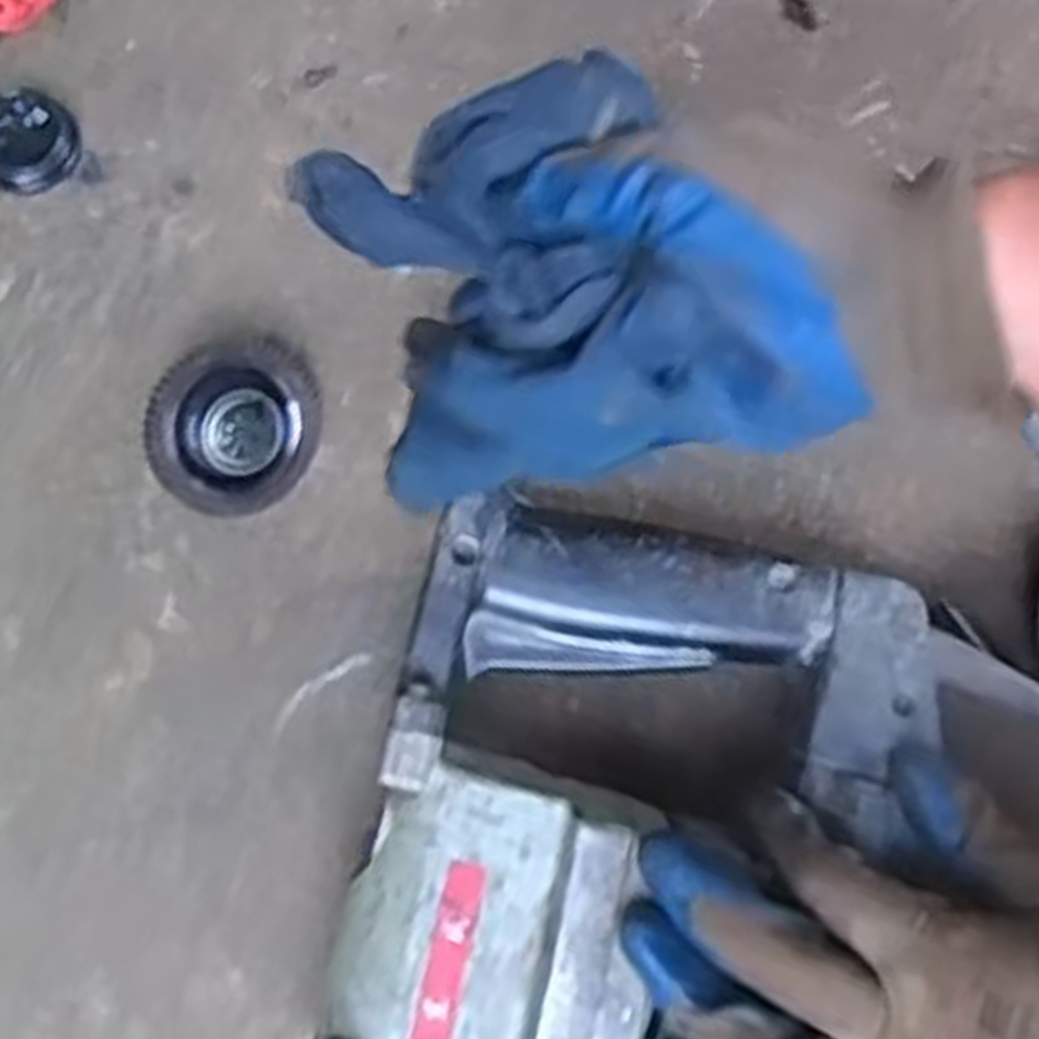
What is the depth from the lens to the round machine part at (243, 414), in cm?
52.8
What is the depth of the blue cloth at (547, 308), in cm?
39.0
